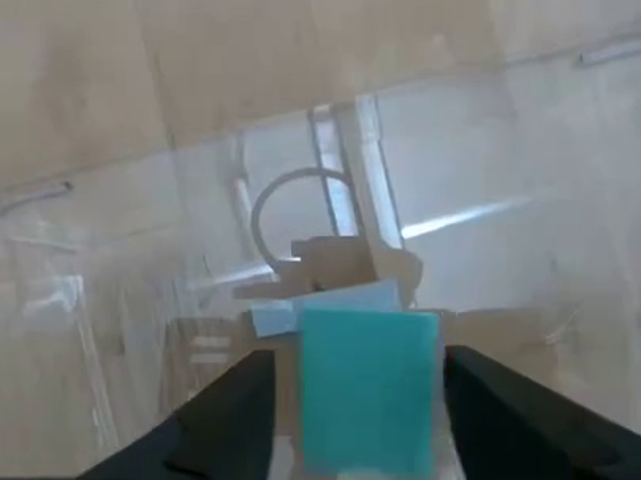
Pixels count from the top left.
Going 3 centimetres along the direction the fingers point: short of the small teal block at pixel x=386, y=404 still? Write 1 for yes and 0 for no. Answer: 0
How far do the fingertips need to slide left or right to match up with the small teal block at pixel x=386, y=404, in cm? Answer: 0.8 centimetres right
Where is the small teal block at pixel x=386, y=404 vertically relative to where my hand is pointing, in the wrist camera image, in cm? Answer: 1.6 centimetres down
